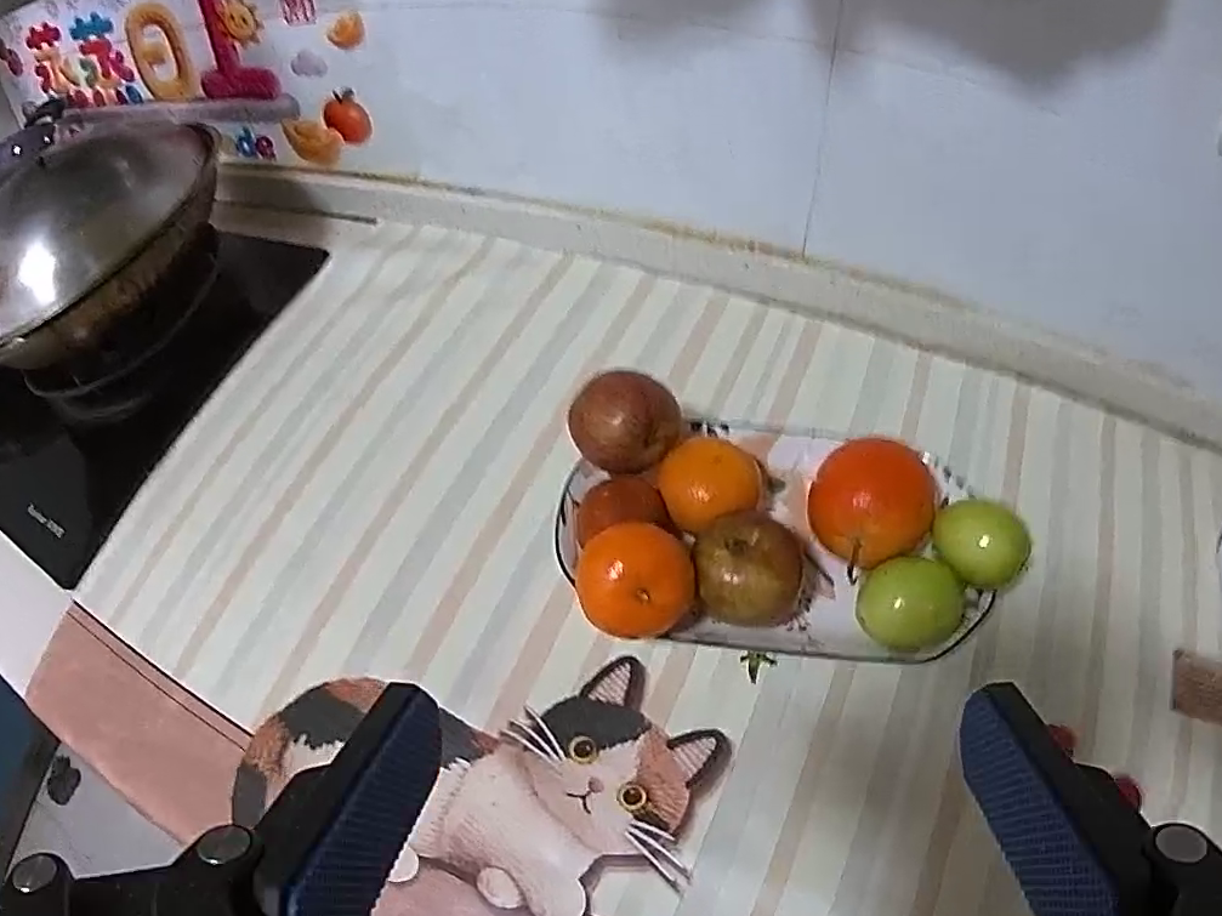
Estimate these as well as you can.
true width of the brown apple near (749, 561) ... 6 centimeters
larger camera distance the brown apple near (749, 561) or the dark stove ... the dark stove
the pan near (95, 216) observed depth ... 42 centimeters
